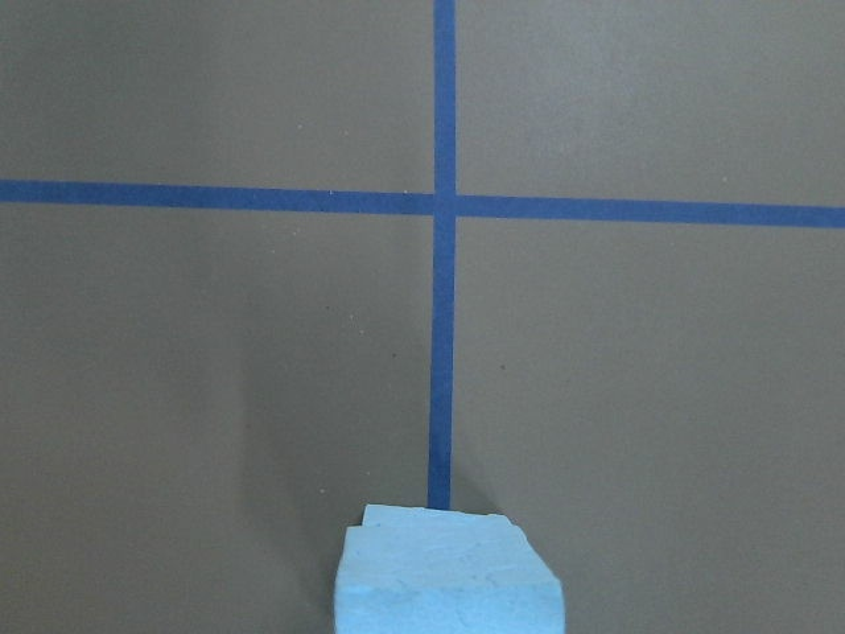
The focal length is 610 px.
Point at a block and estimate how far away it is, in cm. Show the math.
Location: (420, 571)
Opposite edges: (338, 569), (548, 569)
Size in the image = 548 - 338 = 210 px
Actual size ≈ 6.0 cm
Depth = focal length × actual size / size in the image = 610 × 6.0 / 210 = 17.4 cm
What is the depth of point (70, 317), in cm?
26.8
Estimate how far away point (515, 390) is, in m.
0.272
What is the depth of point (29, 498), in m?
0.261
